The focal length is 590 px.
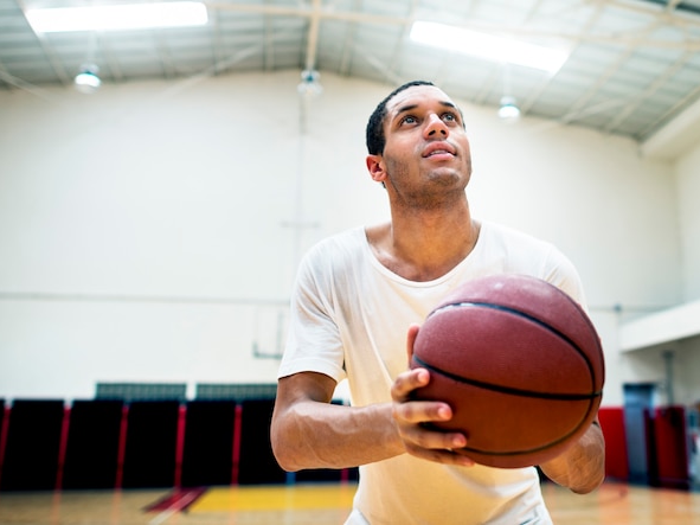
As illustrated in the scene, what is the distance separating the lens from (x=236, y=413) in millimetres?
9593

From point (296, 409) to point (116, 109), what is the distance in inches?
447

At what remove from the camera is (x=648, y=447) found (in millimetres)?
11483

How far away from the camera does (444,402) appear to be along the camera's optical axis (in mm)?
1036

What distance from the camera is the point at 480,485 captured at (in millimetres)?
1604

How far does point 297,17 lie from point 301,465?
413 inches

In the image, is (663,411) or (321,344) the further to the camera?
(663,411)

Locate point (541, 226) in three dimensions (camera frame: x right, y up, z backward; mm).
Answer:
(3881, 718, -11958)

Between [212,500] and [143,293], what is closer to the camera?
[212,500]

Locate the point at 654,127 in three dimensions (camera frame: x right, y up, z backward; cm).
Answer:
(632, 280, -1230)

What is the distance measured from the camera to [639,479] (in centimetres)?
1103

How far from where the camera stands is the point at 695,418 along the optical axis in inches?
440

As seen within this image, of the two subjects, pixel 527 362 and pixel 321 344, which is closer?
pixel 527 362

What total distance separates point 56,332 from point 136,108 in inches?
177

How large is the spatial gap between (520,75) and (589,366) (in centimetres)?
1092

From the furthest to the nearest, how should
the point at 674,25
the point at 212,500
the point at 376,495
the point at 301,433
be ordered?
the point at 674,25 > the point at 212,500 > the point at 376,495 > the point at 301,433

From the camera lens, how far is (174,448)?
928 cm

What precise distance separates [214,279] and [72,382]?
9.79 ft

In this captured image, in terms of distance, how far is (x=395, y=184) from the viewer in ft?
5.85

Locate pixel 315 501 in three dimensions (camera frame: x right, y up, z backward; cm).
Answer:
(-44, -305, -751)

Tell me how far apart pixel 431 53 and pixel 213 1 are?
3980 millimetres

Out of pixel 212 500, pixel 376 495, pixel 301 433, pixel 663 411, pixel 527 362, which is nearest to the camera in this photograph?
pixel 527 362

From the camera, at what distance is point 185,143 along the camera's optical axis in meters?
11.4
